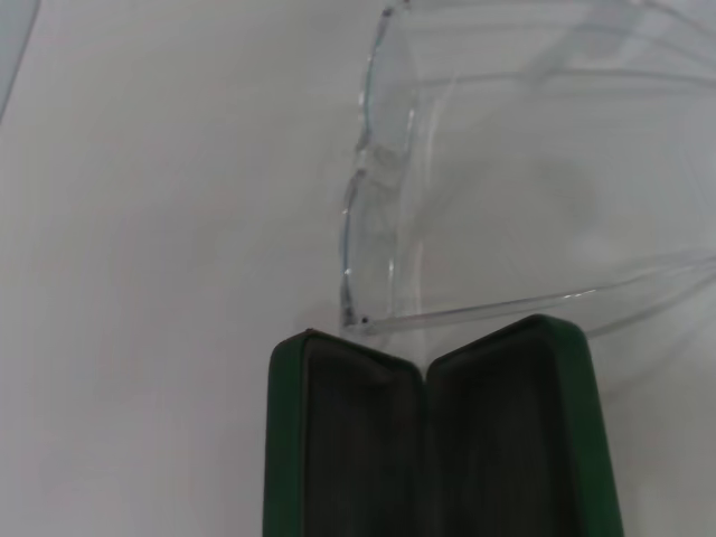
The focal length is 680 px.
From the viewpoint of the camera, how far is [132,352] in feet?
1.048

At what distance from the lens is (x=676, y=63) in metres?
0.281

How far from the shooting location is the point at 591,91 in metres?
0.290

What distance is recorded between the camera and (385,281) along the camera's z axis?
288 millimetres

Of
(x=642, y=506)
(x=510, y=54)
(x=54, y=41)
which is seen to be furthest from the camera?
(x=54, y=41)

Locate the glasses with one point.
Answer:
(382, 214)

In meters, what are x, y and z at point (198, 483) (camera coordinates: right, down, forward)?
(-0.062, 0.087, 0.282)

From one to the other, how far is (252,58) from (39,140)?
0.451 ft

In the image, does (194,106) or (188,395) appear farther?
(194,106)

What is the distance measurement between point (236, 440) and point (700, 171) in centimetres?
21.1

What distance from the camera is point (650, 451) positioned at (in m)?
0.230

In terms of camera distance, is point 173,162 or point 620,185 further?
point 173,162

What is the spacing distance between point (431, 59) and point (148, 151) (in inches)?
6.17

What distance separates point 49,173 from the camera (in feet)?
1.266

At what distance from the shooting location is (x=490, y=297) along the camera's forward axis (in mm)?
269

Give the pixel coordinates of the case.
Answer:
(360, 448)

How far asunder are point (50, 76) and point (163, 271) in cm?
17.4

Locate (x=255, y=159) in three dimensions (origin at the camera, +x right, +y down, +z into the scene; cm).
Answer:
(-4.7, -5.6, 34.0)

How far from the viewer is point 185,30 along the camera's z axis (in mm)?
394
